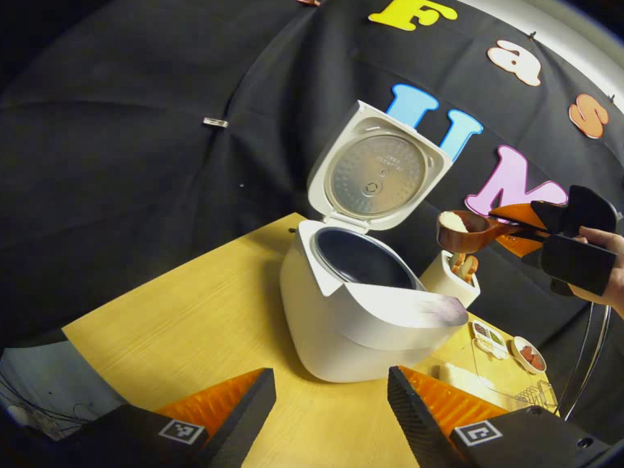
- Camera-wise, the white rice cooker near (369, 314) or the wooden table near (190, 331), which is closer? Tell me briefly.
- The white rice cooker is nearer.
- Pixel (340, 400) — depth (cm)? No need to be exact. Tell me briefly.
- Looks like 30 cm.
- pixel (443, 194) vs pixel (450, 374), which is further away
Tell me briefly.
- Looks like pixel (443, 194).
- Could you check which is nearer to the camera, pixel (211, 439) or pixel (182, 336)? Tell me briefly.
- Looks like pixel (211, 439).
